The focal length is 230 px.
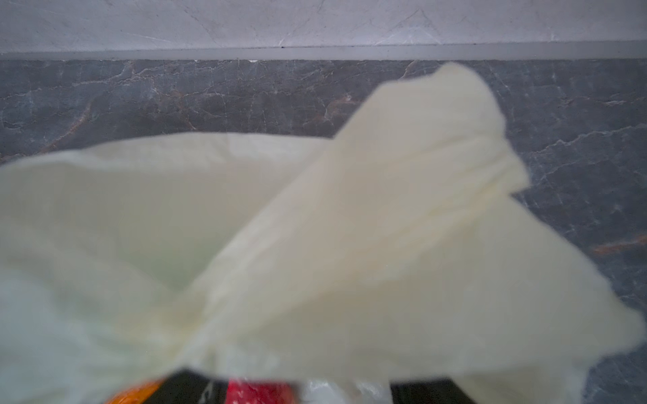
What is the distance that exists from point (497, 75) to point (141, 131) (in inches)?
14.01

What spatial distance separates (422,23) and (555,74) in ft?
0.428

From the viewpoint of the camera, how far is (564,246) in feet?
0.582

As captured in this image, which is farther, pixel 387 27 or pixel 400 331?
pixel 387 27

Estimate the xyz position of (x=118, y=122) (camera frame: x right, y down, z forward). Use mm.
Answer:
(-201, -79, 238)

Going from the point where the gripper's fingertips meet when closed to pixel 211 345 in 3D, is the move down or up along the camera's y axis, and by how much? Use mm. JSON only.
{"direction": "down", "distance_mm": 41}

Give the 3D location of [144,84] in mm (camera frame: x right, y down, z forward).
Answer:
(-180, -121, 247)

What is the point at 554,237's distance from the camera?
0.180 metres

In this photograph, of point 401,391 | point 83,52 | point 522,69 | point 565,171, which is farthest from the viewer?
point 83,52

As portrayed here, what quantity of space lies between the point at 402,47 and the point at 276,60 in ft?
0.426

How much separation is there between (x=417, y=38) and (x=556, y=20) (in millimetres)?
124

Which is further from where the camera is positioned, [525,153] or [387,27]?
[387,27]

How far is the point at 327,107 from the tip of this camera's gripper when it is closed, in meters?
0.188

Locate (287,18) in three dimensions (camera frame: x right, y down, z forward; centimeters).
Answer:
(-2.2, -17.3, 22.7)

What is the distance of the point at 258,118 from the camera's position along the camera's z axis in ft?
0.739

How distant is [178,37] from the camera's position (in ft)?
0.820

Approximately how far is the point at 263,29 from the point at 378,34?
0.119 meters

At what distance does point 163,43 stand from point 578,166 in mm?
419

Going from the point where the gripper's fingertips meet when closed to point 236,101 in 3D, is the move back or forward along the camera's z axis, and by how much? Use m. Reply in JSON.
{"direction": "forward", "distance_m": 0.138}

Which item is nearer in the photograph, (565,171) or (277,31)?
(565,171)

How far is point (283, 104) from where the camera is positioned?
0.227 meters

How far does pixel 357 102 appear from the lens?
220 mm

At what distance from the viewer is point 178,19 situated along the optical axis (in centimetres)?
23.7

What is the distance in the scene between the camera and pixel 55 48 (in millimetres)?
267

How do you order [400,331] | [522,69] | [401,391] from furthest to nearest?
1. [522,69]
2. [400,331]
3. [401,391]

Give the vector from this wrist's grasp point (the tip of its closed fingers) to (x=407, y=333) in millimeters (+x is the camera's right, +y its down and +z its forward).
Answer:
(68, 34, 60)

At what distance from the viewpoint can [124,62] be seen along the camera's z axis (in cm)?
25.6
